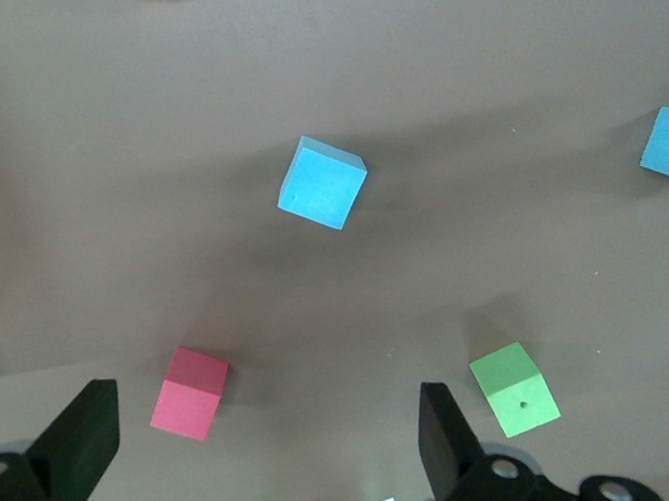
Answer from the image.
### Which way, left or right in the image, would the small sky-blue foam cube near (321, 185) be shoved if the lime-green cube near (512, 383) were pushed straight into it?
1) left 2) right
1)

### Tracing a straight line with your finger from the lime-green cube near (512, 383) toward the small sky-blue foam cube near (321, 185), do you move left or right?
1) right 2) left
2)

